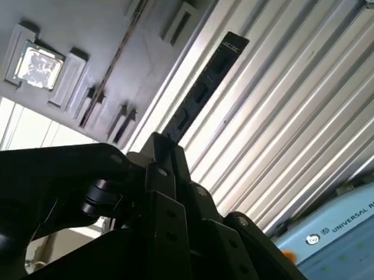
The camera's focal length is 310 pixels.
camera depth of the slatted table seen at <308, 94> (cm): 31.3
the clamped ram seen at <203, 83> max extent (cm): 5.6
